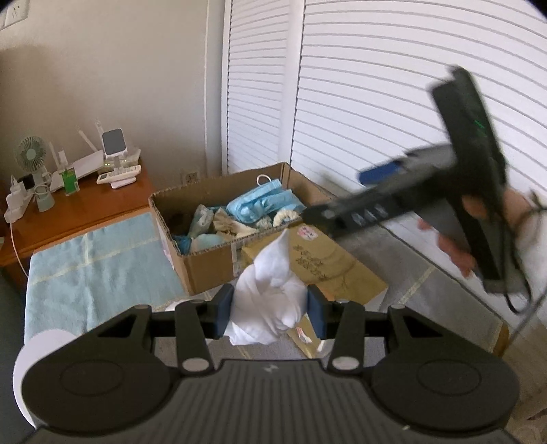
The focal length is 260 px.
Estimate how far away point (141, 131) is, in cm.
77.6
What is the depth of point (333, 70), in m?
0.397
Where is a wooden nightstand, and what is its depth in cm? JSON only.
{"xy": [97, 205], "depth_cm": 51.8}
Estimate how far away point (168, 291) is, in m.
0.281
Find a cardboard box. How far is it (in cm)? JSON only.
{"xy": [202, 270], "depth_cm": 25.9}
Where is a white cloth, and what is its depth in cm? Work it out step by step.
Location: (268, 304)
Edge pixels: (243, 272), (298, 320)
Span in the image = sqrt((298 - 243)^2 + (320 - 272)^2) = 73 px
Physical span: about 4.0 cm
Distance from the camera = focal length * physical span / span in the image = 260 * 4.0 / 73 = 14.2 cm
